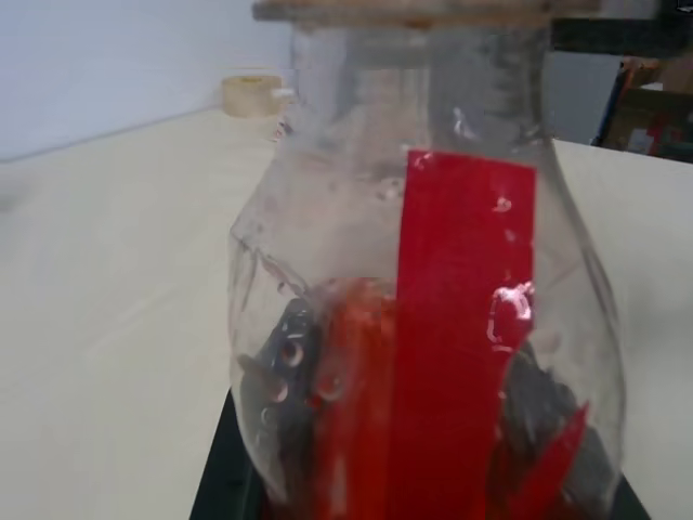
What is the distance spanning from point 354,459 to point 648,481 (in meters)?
0.232

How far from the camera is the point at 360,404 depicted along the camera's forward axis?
6.0cm

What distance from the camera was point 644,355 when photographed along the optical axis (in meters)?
0.278

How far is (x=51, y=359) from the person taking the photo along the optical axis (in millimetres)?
277

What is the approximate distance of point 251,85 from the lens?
2.419 ft

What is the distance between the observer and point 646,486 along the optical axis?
0.210m

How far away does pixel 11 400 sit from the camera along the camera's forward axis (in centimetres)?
25.1

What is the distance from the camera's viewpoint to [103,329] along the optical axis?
29.9 cm

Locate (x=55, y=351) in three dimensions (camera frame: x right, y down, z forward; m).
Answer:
(-0.198, 0.059, 0.282)

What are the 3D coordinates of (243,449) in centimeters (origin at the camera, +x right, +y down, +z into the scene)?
(-1.5, 2.7, 6.2)

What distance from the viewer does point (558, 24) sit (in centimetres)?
11.4

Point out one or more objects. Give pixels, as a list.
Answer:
- bottle (428,315)

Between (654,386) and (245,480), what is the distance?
0.946ft
